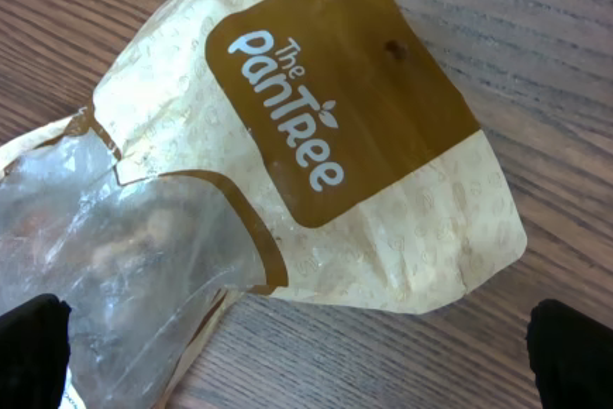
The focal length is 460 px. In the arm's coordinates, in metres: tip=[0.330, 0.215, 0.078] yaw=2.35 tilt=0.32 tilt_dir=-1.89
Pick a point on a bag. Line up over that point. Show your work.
Bag: pixel (329, 127)
Where the gripper would land: (327, 262)
Gap right in the image ≈ -0.001 m
Gap up in the image ≈ 0.036 m
Image right, in the arm's axes = (cos(yaw), sin(yaw)) = (cos(2.35), sin(2.35)) = (-0.703, 0.711)
Image up, in the arm's axes = (-sin(yaw), cos(yaw)) = (-0.711, -0.703)
Move = gap right × image right + gap up × image up = -0.001 × (-0.703, 0.711) + 0.036 × (-0.711, -0.703) = (-0.025, -0.026) m
Goal = tip + move = (0.330, 0.215) + (-0.025, -0.026) = (0.305, 0.189) m
Length of the move = √((-0.025)² + (-0.026)²) = 0.036 m
Lined up before the move (within 0.02 m)? 0.036 ≥ 0.02, so no
